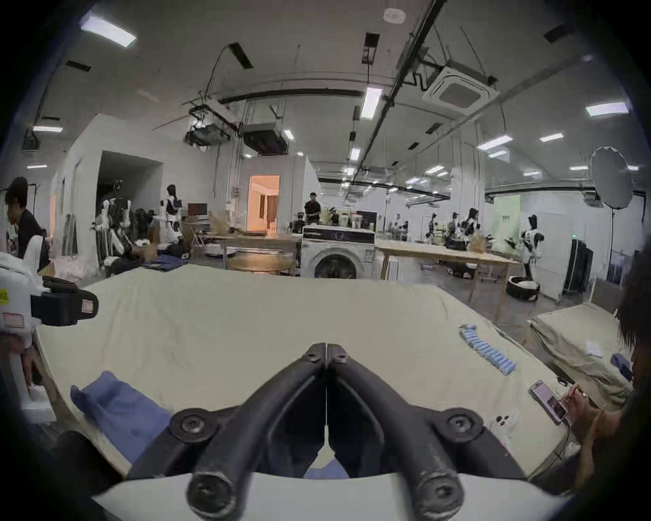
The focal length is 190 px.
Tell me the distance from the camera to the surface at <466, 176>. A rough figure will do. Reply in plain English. The surface at <466, 176> lies at roughly 4.9 meters from the camera.
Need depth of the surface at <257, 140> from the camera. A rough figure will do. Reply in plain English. The camera is separated from the surface at <257, 140> by 4.7 meters.
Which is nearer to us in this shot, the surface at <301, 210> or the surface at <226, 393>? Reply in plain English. Of the surface at <301, 210> and the surface at <226, 393>, nearest the camera position is the surface at <226, 393>.
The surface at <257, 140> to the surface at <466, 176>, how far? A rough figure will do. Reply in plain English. The direct distance between the surface at <257, 140> and the surface at <466, 176> works out to 6.7 meters.
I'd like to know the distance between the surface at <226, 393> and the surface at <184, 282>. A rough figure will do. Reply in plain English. The distance from the surface at <226, 393> to the surface at <184, 282> is 0.8 meters.
